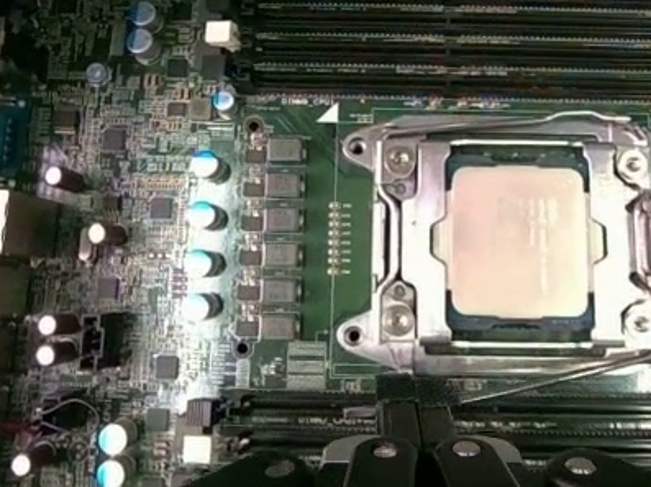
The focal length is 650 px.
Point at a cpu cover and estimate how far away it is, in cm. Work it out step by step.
Location: (407, 245)
Edge pixels: (509, 120), (515, 372)
Apparent span = √((515 − 509)² + (372 − 120)²) = 252 px
Real span ≈ 7.4 cm
Depth = focal length × real span ÷ apparent span = 650 × 7.4 ÷ 252 = 19.1 cm
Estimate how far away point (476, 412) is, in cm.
18.1
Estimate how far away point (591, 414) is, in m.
0.182
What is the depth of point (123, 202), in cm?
19.6
